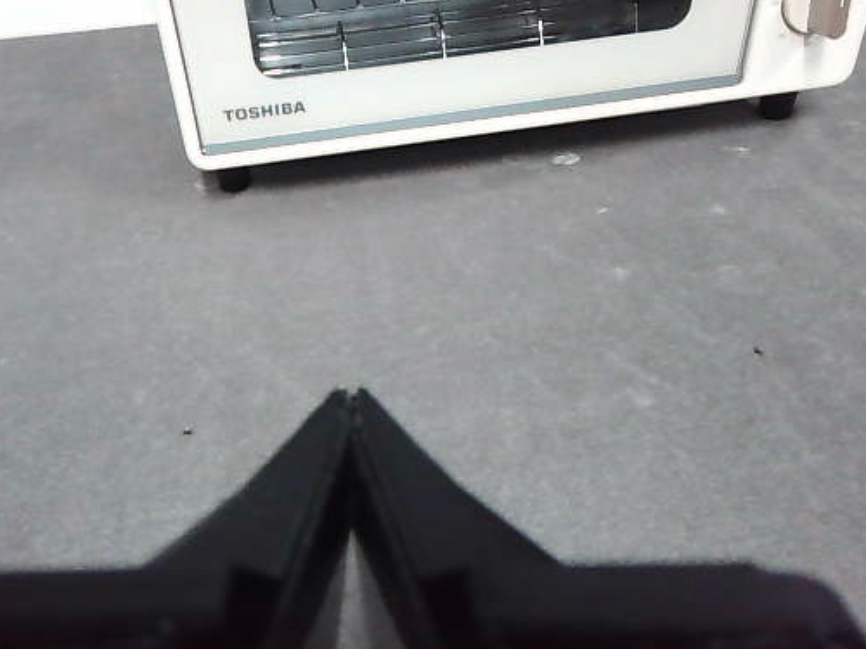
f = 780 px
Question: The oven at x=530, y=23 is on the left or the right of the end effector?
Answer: Going by the photo, right.

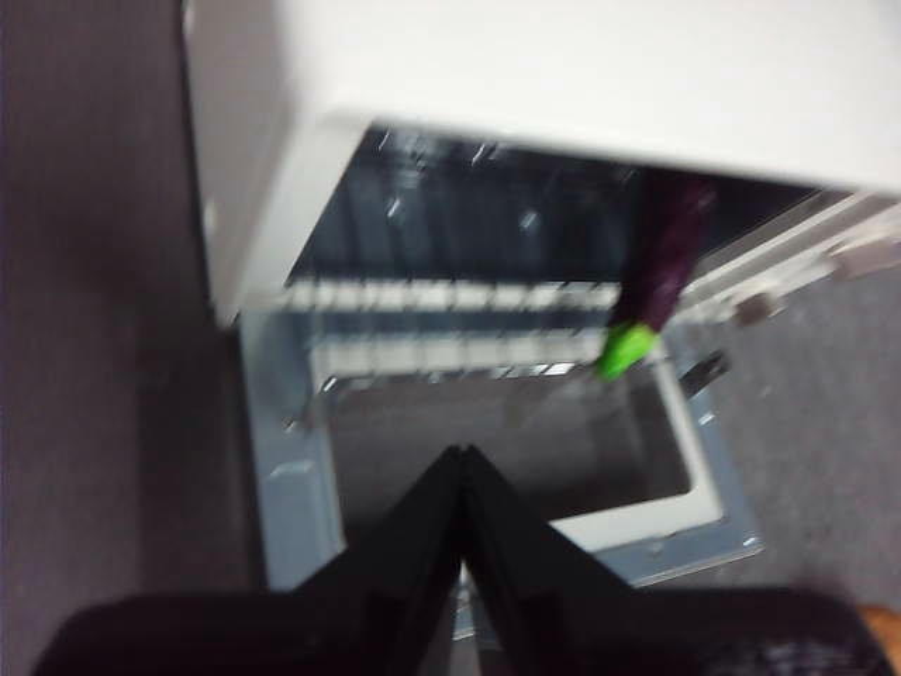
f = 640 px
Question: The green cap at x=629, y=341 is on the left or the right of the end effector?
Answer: Going by the photo, right.

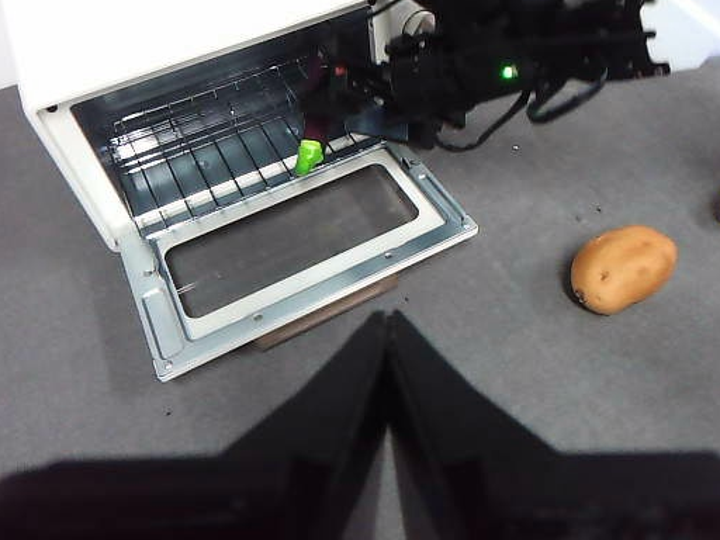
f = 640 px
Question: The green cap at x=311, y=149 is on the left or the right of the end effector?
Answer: Going by the photo, left.

